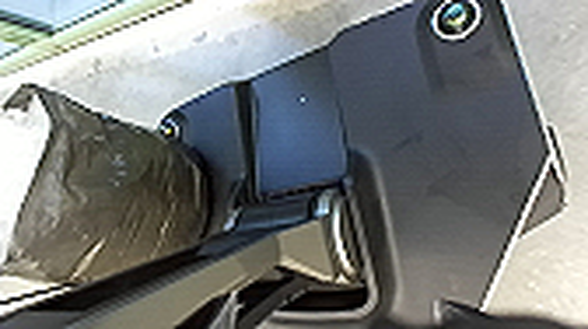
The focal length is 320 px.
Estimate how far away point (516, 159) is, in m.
0.374
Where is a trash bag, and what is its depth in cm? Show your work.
Position in the image: (113, 208)
Edge pixels: (33, 183), (204, 183)
Apparent size = 204 - 33 = 171 px
Actual size: about 23.9 cm
Distance = focal length * actual size / apparent size = 320 * 23.9 / 171 = 44.7 cm
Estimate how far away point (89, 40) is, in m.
1.184
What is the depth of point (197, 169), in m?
0.569
